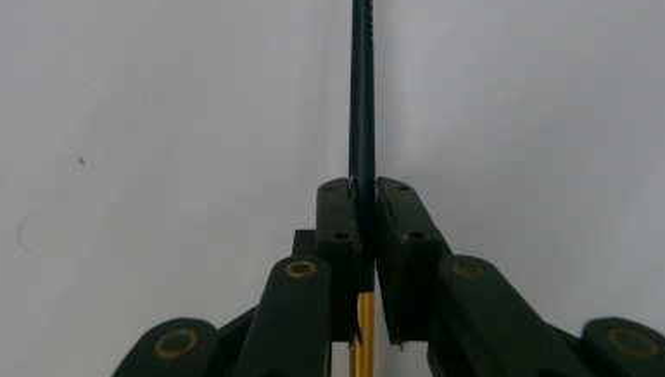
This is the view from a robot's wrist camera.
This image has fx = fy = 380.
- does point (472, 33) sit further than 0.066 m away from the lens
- Yes
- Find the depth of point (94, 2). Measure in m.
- 0.139 m
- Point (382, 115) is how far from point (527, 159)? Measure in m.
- 0.050 m
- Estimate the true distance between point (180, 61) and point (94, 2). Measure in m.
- 0.042 m
